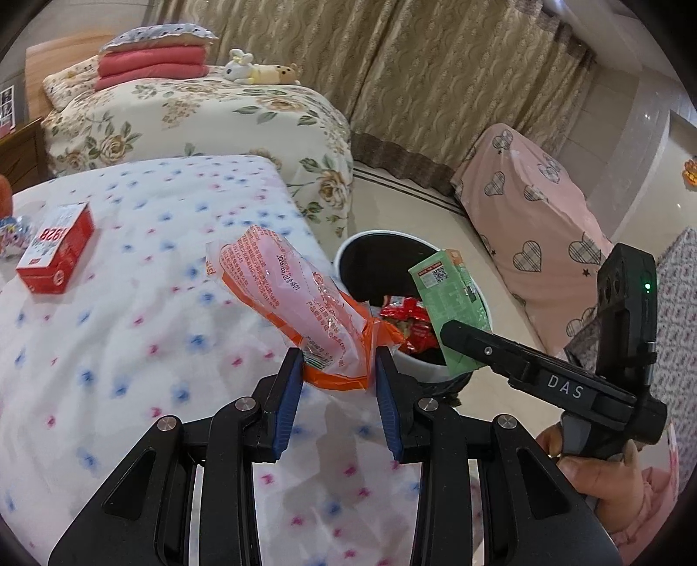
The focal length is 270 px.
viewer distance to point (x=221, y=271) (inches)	4.6
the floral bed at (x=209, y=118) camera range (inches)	26.5
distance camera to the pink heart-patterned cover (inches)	45.0
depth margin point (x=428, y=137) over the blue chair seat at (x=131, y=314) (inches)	Not visible
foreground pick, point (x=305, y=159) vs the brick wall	No brick wall in this image
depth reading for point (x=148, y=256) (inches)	7.1
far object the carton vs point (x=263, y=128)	point (x=263, y=128)
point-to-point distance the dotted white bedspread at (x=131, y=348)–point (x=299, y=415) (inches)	4.4
